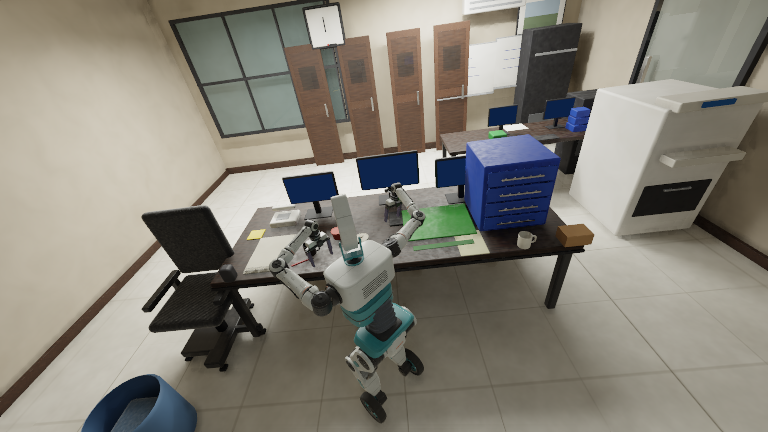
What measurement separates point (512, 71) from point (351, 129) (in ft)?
9.533

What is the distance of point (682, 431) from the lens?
5.501 ft

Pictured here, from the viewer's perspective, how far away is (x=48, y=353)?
2.598m

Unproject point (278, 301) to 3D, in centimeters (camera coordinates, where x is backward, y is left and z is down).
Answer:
(-287.6, 105.3, 85.3)

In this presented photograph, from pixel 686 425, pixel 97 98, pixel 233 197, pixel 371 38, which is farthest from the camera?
pixel 233 197

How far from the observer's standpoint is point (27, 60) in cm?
275.1

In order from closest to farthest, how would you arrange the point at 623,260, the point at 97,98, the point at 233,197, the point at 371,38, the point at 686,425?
1. the point at 686,425
2. the point at 623,260
3. the point at 97,98
4. the point at 371,38
5. the point at 233,197

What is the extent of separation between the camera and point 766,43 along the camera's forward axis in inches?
92.73

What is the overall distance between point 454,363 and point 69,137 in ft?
14.394

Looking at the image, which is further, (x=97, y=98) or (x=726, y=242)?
(x=97, y=98)

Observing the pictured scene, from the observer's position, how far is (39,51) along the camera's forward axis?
285.6cm

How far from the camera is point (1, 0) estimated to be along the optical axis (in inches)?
102.77

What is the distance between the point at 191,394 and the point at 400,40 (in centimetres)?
495.2

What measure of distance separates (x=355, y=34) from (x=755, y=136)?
476.2 centimetres

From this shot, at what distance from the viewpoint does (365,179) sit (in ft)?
8.609

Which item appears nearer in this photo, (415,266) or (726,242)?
(415,266)

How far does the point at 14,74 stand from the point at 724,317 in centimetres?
634.0

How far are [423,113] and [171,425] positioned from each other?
4946 millimetres

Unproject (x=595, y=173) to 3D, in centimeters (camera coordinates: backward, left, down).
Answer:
(-320.5, -235.2, -47.3)

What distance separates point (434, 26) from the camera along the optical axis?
14.264 ft

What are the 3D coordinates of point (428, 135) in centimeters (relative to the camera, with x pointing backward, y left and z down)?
(-553.1, -85.4, -154.5)

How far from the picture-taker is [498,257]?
203.1 cm
